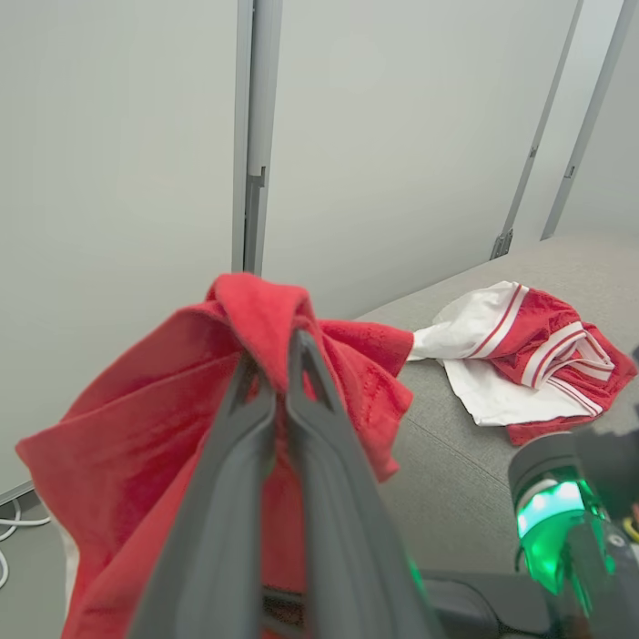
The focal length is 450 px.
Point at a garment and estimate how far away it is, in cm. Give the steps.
Position in the image: (540, 374)
Endpoints: (470, 413), (572, 308)
Size in pixels = √((572 - 470)² + (413 - 308)²) = 146 px
True size ≈ 15.8 cm
Distance from the camera = focal length · true size / size in pixels = 450 · 15.8 / 146 = 48.7 cm
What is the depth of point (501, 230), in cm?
147.2
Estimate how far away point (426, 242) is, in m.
1.188
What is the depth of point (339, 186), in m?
0.873
